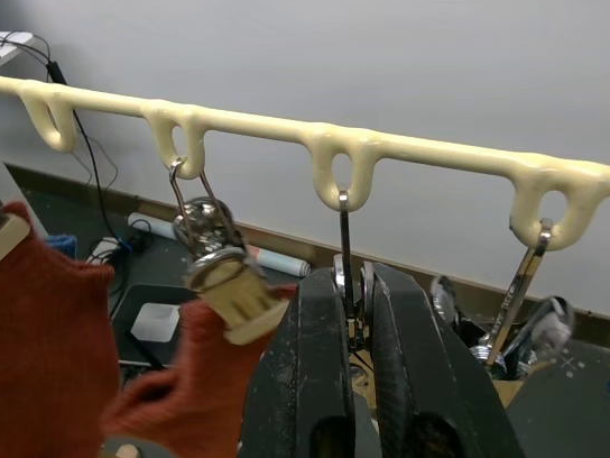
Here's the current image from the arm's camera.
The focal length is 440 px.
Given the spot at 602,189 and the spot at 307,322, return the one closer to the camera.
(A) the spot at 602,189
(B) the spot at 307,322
(B) the spot at 307,322
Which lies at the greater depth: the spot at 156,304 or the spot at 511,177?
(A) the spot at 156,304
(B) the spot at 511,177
(A) the spot at 156,304
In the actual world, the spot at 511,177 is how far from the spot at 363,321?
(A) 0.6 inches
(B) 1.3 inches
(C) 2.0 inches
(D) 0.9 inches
(C) 2.0 inches
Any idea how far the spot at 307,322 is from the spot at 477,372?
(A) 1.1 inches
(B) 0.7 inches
(A) 1.1 inches
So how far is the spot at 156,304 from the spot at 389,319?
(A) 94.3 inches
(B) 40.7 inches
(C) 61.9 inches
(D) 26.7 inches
(B) 40.7 inches
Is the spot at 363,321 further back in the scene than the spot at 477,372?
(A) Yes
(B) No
(A) Yes
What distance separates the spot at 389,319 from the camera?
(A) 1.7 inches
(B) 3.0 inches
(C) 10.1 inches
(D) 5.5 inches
(B) 3.0 inches
